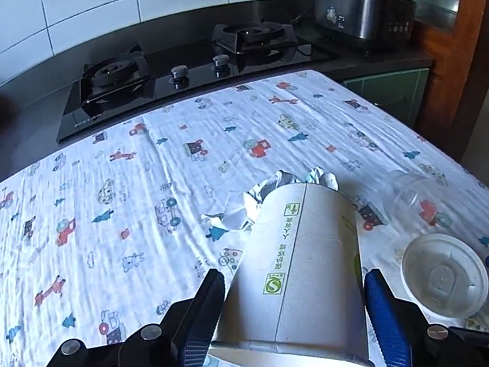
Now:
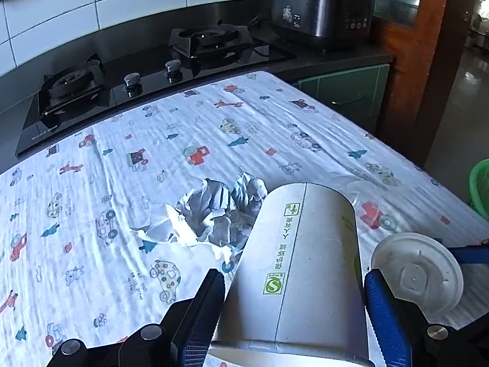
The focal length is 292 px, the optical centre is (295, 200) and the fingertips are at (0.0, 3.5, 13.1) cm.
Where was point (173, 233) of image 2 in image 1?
[248, 221]
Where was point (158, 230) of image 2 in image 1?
[233, 217]
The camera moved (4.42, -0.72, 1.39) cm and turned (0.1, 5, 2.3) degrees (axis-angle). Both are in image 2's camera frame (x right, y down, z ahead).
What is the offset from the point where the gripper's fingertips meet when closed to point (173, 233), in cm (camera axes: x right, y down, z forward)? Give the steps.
Match in image 1: (248, 221)
Lens distortion: too large to triangulate
Estimated depth: about 24.3 cm
Right of the camera: about -10.9 cm
Down from the camera: about 3.0 cm
From the fingertips = (right, down, depth) - fingertips = (-10.9, 3.0, 24.3) - (0.0, 3.5, 13.1) = (-10.9, -0.5, 11.2) cm
Between the fingers? no
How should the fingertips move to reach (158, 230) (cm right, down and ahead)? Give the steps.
Match in image 1: (233, 217)
Lens distortion: too large to triangulate
Estimated depth: about 23.8 cm
Right of the camera: about -12.2 cm
Down from the camera: about 2.6 cm
From the fingertips = (right, down, depth) - fingertips = (-12.2, 2.6, 23.8) - (0.0, 3.5, 13.1) = (-12.2, -0.9, 10.7) cm
Between the fingers? no
